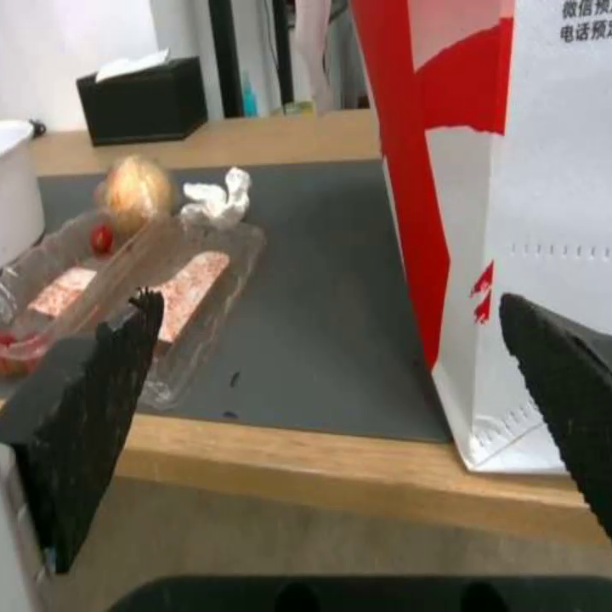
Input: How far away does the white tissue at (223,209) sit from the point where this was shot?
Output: 464 millimeters or so.
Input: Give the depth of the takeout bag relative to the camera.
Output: 164 millimeters.
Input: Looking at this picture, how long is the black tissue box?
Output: Roughly 242 millimeters.
